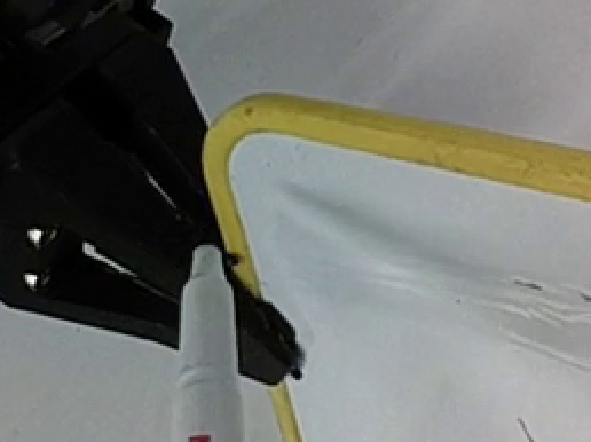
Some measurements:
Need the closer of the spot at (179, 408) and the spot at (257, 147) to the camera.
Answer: the spot at (179, 408)
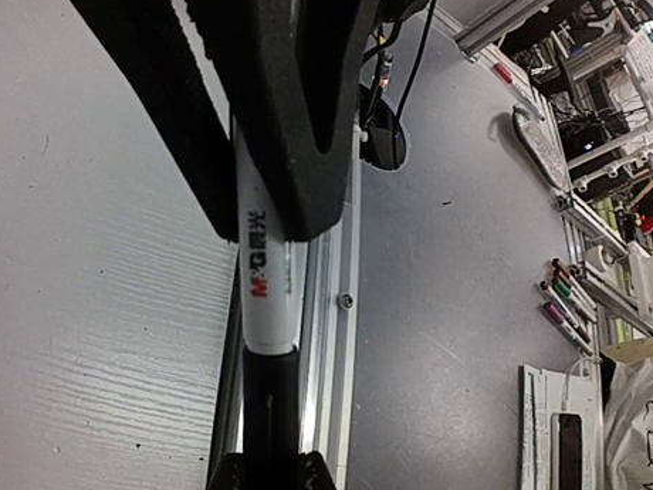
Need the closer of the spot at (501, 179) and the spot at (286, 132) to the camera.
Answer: the spot at (286, 132)
